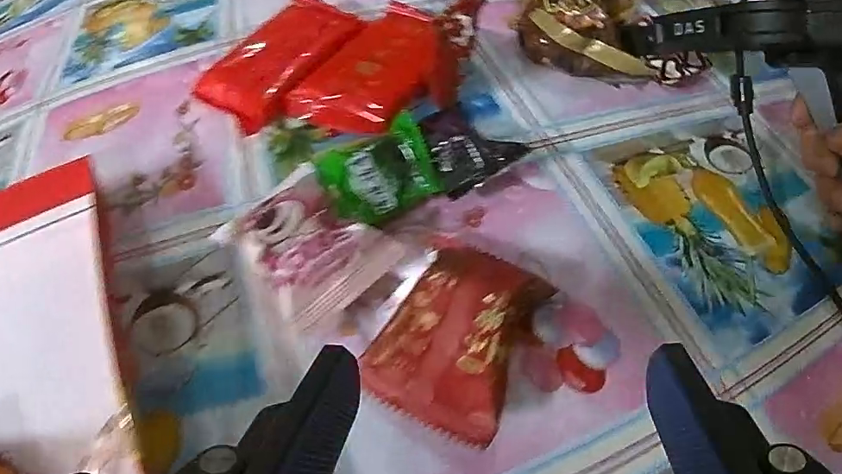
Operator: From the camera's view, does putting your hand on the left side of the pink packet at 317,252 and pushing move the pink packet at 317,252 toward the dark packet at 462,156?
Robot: yes
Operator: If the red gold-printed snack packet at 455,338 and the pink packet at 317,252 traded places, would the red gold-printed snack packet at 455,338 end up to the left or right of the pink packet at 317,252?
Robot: left
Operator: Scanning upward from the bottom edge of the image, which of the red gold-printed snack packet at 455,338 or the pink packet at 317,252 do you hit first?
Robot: the red gold-printed snack packet
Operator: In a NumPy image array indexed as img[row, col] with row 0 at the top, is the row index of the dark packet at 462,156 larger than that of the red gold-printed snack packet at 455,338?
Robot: no
